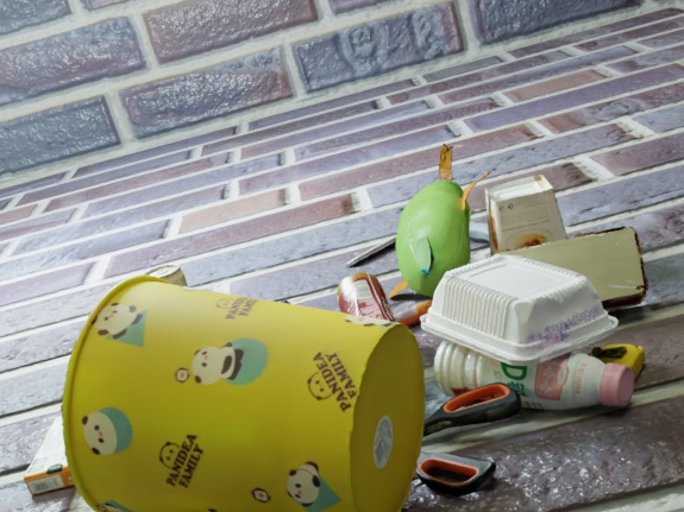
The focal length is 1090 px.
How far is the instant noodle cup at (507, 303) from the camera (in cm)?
109.9
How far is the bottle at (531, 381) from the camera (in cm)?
108.2
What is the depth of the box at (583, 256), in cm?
122.8
